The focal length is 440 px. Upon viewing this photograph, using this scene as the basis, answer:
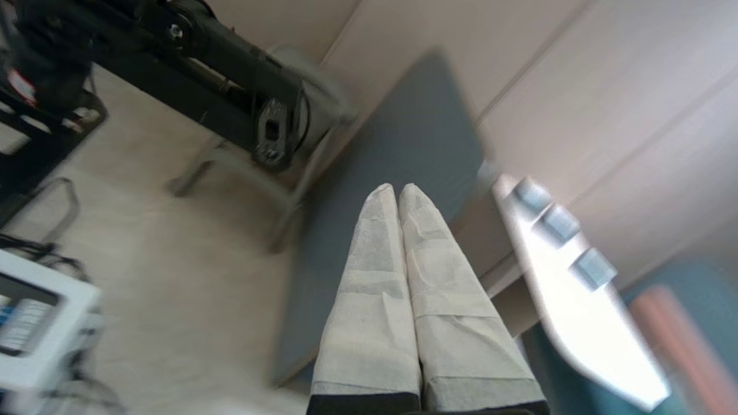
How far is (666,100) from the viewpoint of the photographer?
5.778 ft

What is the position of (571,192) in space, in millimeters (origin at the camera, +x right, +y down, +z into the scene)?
(904, -66, 2013)

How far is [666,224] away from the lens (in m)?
2.026

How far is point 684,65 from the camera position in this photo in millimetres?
1691

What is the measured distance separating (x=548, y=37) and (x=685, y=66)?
1.684 ft

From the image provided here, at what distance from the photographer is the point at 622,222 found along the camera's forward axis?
80.91 inches

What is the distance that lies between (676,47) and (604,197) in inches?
25.13

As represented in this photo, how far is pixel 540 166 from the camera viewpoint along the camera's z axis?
77.76 inches

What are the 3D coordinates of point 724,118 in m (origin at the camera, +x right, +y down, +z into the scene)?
(1.378, -0.343, 1.762)

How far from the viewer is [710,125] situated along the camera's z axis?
178.5cm

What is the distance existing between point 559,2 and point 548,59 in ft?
0.658

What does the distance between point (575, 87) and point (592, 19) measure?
246mm

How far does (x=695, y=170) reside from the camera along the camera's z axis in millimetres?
1882

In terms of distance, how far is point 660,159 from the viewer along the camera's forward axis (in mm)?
1880

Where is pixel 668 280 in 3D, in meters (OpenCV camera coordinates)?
(1.455, 0.357, 2.170)

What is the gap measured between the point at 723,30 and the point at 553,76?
561 millimetres

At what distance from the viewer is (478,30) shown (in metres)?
1.741

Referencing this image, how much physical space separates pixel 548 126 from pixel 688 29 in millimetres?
554
